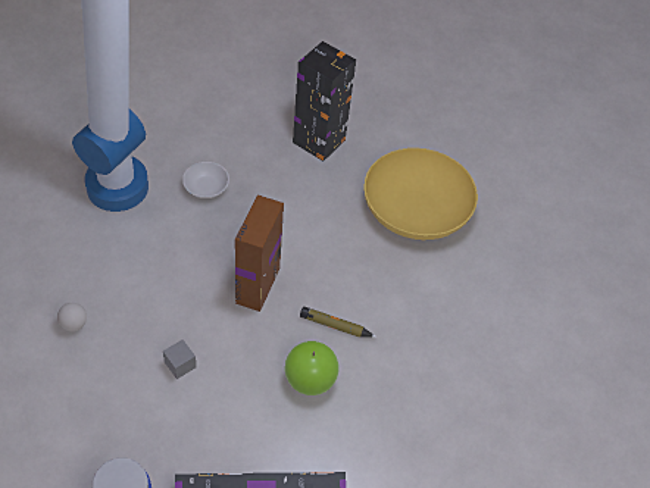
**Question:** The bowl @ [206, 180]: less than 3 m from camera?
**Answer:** Yep.

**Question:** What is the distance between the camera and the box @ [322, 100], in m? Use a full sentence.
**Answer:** The distance between the lens and the box @ [322, 100] is 1.45 m.

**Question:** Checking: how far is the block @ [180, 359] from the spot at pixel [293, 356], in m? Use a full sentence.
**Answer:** The distance from the block @ [180, 359] to the spot at pixel [293, 356] is 0.16 m.

